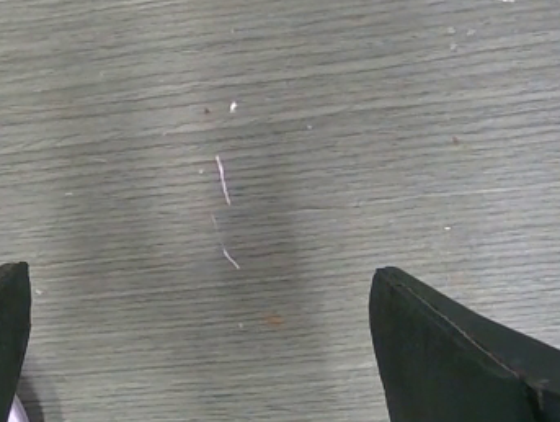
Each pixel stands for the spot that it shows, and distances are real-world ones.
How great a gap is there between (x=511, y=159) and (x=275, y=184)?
7.8cm

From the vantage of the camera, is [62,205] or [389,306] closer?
[389,306]

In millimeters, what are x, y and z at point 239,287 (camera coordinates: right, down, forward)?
(-14, 25, 214)

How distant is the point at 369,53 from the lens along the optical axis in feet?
0.714

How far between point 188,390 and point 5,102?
0.117m

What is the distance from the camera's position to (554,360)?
0.310ft

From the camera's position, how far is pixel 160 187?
0.214 metres

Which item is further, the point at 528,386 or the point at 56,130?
the point at 56,130

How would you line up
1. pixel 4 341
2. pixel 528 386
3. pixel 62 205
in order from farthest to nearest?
pixel 62 205
pixel 4 341
pixel 528 386

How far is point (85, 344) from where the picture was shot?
0.212 m

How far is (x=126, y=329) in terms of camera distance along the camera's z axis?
212 millimetres

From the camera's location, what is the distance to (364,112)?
217 mm

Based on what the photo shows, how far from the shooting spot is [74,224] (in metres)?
0.212

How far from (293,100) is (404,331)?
0.109m

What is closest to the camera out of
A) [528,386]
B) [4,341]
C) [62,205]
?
[528,386]

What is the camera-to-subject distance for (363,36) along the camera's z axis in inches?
8.58

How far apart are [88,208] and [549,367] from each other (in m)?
0.160

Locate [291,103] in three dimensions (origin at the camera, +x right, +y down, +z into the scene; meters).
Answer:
(0.003, -0.036, 0.216)

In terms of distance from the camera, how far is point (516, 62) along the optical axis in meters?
0.220

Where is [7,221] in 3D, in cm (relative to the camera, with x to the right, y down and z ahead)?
(-9.4, 0.4, 21.2)

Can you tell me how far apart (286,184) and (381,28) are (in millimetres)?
61

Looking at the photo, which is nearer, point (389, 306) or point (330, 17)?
point (389, 306)

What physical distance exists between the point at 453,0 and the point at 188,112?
95 millimetres
